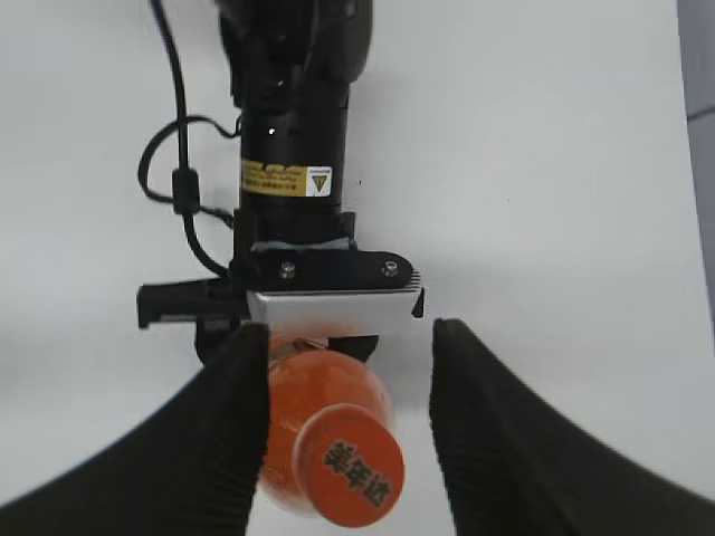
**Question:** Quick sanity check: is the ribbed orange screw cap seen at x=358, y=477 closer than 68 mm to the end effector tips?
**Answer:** yes

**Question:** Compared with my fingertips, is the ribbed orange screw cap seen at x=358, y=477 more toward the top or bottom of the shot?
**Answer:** bottom

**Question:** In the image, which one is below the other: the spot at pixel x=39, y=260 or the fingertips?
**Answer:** the fingertips

